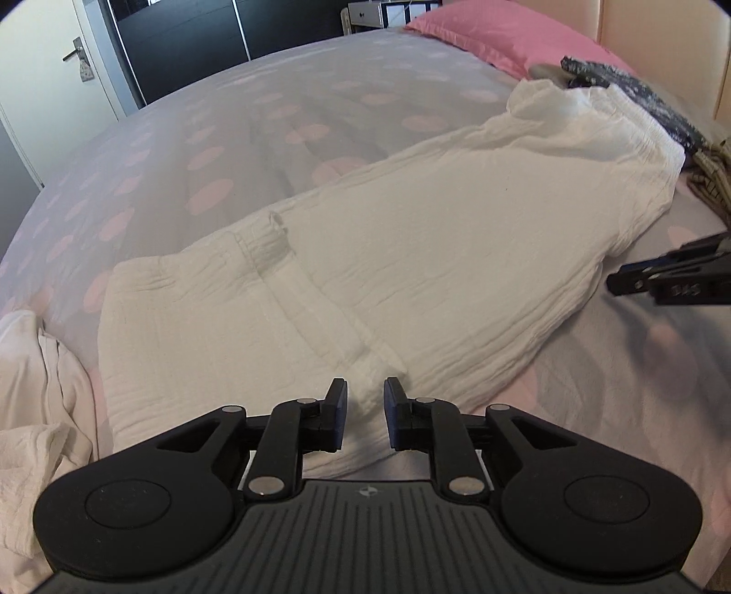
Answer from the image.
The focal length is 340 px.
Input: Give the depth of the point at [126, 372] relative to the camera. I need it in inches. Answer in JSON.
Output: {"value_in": 8.0}
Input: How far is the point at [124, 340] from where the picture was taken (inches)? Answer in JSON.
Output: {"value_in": 8.7}
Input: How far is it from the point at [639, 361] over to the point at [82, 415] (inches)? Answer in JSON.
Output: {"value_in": 19.0}
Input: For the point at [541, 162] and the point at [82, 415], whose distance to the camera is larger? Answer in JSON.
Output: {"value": "point at [541, 162]"}
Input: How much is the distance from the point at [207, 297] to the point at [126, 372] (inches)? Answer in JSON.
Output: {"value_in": 3.6}
